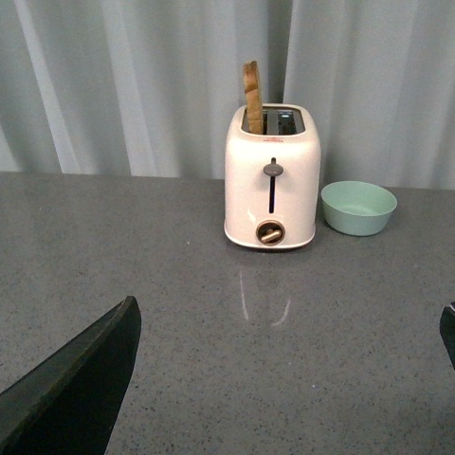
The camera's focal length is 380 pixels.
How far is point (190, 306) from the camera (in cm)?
45.4
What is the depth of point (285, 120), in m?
0.57
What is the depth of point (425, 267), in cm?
52.8
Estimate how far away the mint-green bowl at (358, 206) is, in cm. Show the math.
Actual size ≈ 11.6 cm
Edge pixels: (323, 208), (394, 208)
Apparent size = 394 - 323 = 71 px
Depth = focal length · actual size / apparent size = 380 · 11.6 / 71 = 62.1 cm
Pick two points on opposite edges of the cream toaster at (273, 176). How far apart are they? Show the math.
Actual size ≈ 12.3 cm
Edge pixels: (225, 176), (318, 176)
Apparent size = 318 - 225 = 93 px
